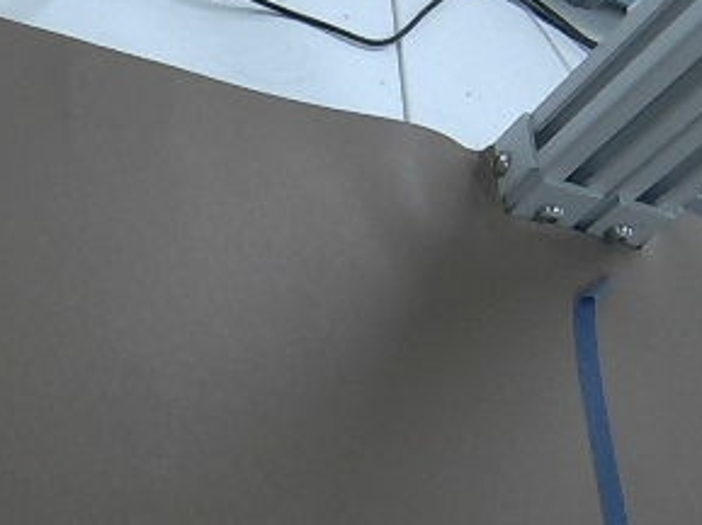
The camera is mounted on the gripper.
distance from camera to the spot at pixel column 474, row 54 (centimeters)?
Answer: Somewhere near 66.8 cm.
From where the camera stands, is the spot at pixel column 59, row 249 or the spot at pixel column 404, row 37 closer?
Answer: It looks like the spot at pixel column 59, row 249 is nearer.
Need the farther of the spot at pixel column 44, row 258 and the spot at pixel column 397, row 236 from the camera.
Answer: The spot at pixel column 397, row 236 is more distant.
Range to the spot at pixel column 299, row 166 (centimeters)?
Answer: Depth: 39.9 cm.
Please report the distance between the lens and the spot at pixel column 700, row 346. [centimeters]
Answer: The spot at pixel column 700, row 346 sits about 45.3 cm away.
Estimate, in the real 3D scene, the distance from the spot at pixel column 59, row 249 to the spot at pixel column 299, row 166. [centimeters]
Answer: Around 10.1 cm, point to point.
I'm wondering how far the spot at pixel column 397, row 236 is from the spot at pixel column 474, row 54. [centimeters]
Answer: Looks like 29.0 cm.
